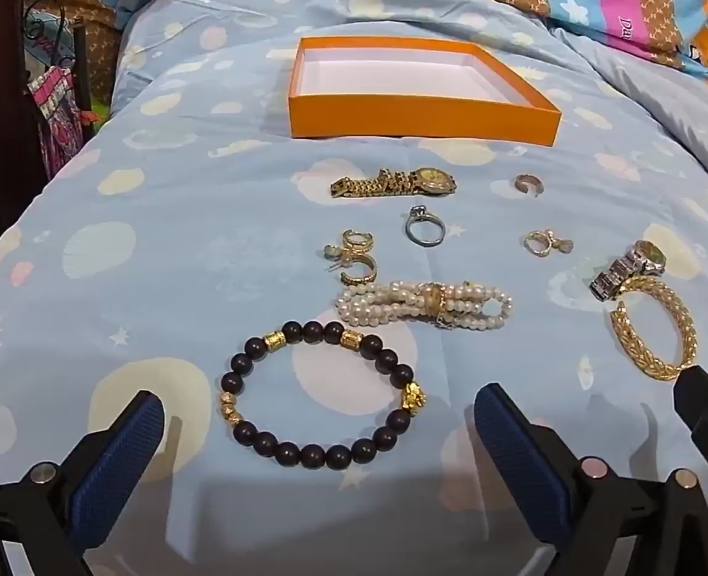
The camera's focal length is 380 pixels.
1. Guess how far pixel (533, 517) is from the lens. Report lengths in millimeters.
It's about 72 millimeters away.
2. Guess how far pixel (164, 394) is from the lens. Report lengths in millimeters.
It's about 127 millimeters away.
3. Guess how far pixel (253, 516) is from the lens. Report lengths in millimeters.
It's about 101 millimeters away.
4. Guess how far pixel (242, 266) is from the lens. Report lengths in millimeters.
It's about 170 millimeters away.
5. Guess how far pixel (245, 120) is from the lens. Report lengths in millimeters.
It's about 274 millimeters away.
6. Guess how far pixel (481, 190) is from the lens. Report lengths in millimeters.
It's about 212 millimeters away.
